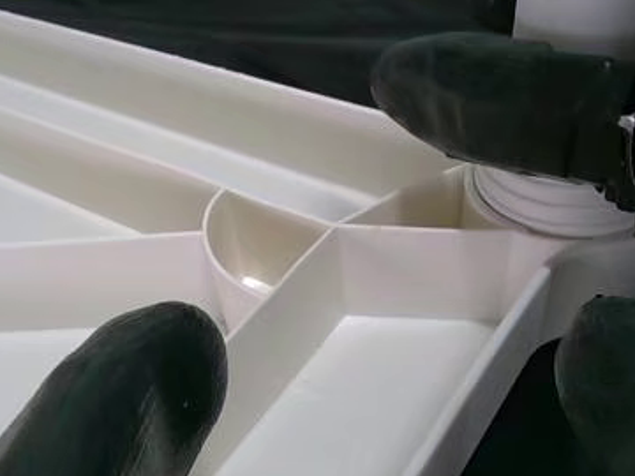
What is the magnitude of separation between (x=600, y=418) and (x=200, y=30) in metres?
0.294

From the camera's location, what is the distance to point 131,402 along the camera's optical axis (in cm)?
7.2

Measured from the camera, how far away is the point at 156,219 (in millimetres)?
207

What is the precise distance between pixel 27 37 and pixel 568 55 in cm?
20.2

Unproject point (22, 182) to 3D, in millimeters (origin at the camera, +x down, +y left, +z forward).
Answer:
(-17, 94, 232)

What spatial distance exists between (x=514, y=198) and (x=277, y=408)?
0.069 metres

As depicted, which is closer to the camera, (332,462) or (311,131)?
(332,462)

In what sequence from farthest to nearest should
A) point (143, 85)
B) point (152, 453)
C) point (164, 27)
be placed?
point (164, 27)
point (143, 85)
point (152, 453)

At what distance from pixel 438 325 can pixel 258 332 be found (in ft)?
0.156

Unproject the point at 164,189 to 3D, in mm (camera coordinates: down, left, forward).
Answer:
(-13, 42, 203)

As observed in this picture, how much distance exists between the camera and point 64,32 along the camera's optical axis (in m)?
0.253

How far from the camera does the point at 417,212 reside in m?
0.183

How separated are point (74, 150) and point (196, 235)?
0.220ft

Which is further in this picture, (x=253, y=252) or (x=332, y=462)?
(x=253, y=252)

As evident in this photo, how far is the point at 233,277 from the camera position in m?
0.179

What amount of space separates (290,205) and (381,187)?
0.089ft

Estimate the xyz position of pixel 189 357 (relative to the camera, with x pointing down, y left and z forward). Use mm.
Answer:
(15, 16, 88)

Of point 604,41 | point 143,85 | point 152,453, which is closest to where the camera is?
point 152,453

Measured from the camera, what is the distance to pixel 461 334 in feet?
0.560

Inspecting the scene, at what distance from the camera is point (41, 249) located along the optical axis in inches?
6.93

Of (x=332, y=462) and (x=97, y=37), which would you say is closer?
(x=332, y=462)

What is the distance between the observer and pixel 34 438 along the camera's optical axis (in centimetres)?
6.4

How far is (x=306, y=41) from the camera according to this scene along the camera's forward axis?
1.046ft
